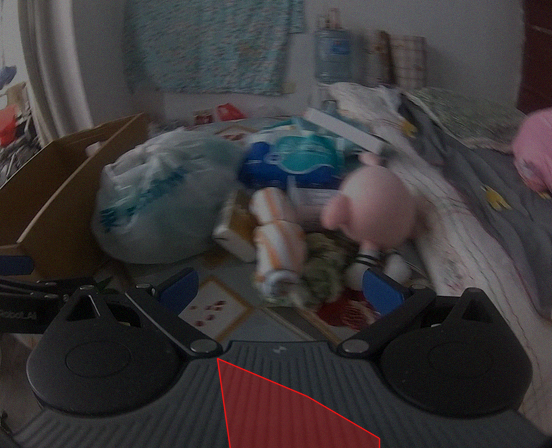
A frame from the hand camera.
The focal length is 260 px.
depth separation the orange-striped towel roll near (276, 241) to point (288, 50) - 1365mm
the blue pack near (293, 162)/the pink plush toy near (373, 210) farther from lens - the blue pack
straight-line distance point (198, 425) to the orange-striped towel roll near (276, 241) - 174mm
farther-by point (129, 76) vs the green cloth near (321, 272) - 1573mm
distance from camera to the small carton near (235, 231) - 242mm
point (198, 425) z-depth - 33mm
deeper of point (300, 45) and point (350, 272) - point (300, 45)
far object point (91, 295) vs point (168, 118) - point (168, 118)
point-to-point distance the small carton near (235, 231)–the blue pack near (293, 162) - 103mm
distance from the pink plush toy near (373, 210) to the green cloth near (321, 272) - 66mm
